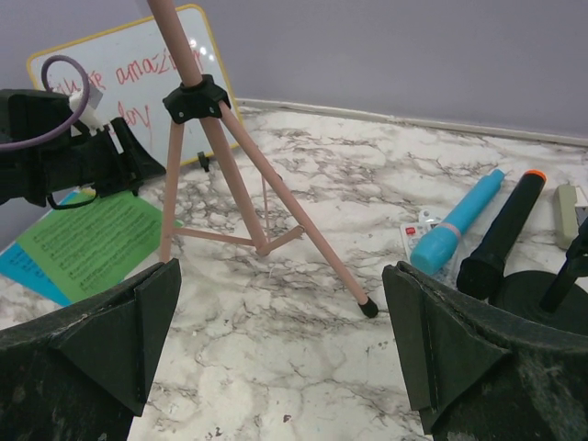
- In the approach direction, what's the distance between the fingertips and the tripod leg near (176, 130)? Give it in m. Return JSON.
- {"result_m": 0.207}
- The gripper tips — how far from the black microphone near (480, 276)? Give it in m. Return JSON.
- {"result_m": 0.354}
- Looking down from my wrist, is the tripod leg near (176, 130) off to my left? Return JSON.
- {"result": true}
